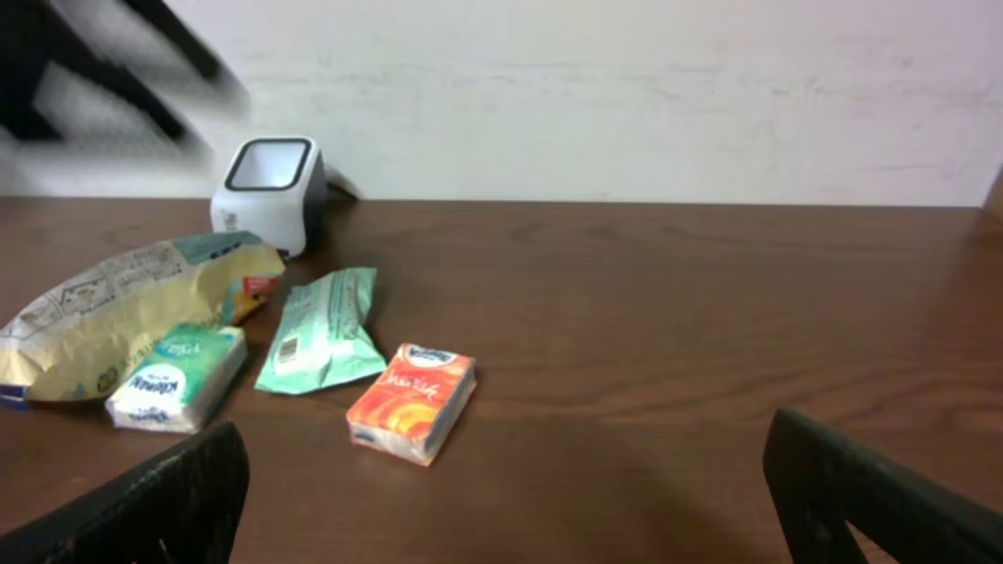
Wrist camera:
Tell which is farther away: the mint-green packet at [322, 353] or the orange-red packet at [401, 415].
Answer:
the mint-green packet
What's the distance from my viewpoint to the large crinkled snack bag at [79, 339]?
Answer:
roughly 12.0 inches
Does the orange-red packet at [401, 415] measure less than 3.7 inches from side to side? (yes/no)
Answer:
yes
